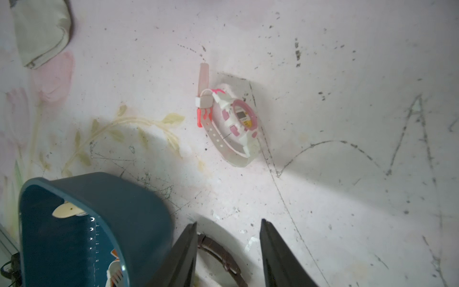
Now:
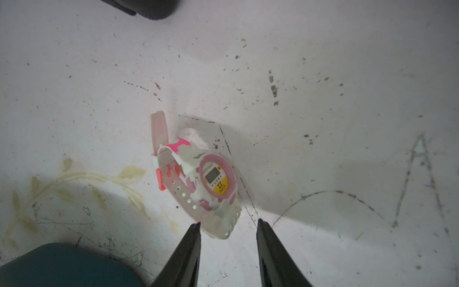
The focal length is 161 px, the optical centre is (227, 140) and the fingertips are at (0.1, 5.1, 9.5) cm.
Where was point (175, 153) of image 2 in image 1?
[215, 94]
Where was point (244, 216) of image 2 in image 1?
[260, 160]
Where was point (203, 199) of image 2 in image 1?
[233, 125]
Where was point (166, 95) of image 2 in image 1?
[210, 56]
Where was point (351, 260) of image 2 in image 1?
[347, 203]
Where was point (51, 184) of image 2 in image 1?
[107, 126]
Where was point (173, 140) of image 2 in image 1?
[212, 88]
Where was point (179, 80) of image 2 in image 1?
[222, 44]
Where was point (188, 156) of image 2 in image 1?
[224, 97]
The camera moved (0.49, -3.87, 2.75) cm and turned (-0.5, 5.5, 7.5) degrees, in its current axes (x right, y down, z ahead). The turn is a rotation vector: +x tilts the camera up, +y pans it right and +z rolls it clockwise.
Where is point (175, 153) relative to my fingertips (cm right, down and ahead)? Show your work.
In image 1: (215, 94)
Lens distortion: small, but non-square pixels can throw off triangulation
Depth by eye: about 9.4 cm
Right of the camera = (x - centre x) * depth / focal length = (175 - 227) * 9.4 / 161 = -3.0 cm
Down from the camera = (y - centre y) * depth / focal length = (153 - 140) * 9.4 / 161 = 0.8 cm
Offset = (right, down, depth) - fingertips = (-3.0, 0.8, 9.4) - (0.1, 5.1, 9.5) = (-3.1, -4.3, -0.1) cm
Between the fingers? no
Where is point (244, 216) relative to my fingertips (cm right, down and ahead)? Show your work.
In image 1: (260, 160)
Lens distortion: small
With the camera's turn undone = (260, 160) rotated by (0.5, -5.5, -7.5) degrees = (246, 155)
Parallax in y = 155 - 216 = -61 px
Pixels from centre = 155 - 140 = 15 px
Depth = (focal length * move down - pixels from centre * move ahead) / parallax = (161 * (-3.87) - 15 * 2.75) / (-61) = (-623.07 - 41.25) / (-61) = -664.32 / (-61) = 10.9 cm
Right of the camera: about 1.2 cm
Down from the camera: about 4.8 cm
Offset = (right, down, depth) - fingertips = (1.2, 4.8, 10.9) - (0.1, 5.1, 9.5) = (1.1, -0.3, 1.4) cm
Between the fingers? maybe
